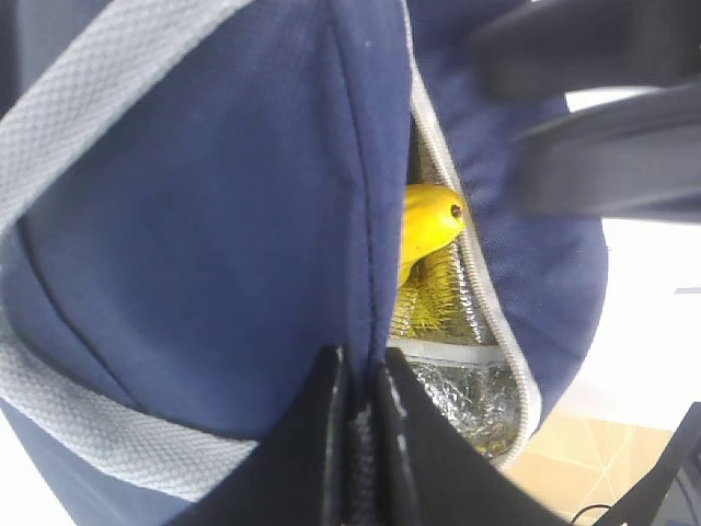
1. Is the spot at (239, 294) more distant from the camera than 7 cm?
Yes.
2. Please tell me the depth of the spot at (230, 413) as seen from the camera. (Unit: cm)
13.0 cm.
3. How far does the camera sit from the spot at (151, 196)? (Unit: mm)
125 mm.
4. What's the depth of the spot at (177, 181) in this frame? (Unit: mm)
123 mm.
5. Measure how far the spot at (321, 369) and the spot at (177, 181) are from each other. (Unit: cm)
5.5 cm.
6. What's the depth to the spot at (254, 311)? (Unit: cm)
12.8 cm.
